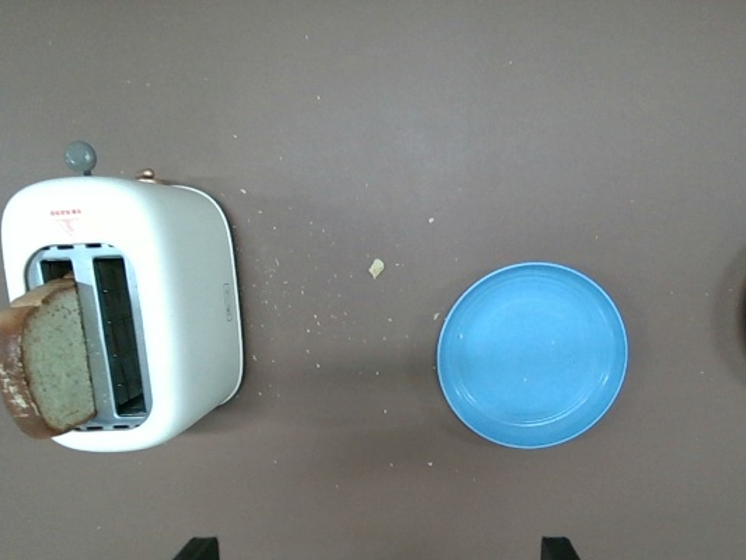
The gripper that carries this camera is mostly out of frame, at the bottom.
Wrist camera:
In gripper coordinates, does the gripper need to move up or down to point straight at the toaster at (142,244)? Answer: Up.
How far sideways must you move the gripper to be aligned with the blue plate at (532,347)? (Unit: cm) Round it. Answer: Right 13 centimetres.
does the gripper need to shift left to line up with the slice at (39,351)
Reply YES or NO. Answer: YES.
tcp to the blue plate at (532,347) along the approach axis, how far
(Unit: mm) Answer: 423 millimetres.
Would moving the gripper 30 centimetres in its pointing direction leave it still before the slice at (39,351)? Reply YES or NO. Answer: NO.
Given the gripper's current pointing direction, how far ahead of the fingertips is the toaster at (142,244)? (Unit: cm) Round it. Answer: 26 centimetres.
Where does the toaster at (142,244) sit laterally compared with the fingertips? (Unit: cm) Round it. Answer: Left 20 centimetres.
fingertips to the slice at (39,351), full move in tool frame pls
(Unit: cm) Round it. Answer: Left 25 centimetres, then up 4 centimetres, then forward 22 centimetres.
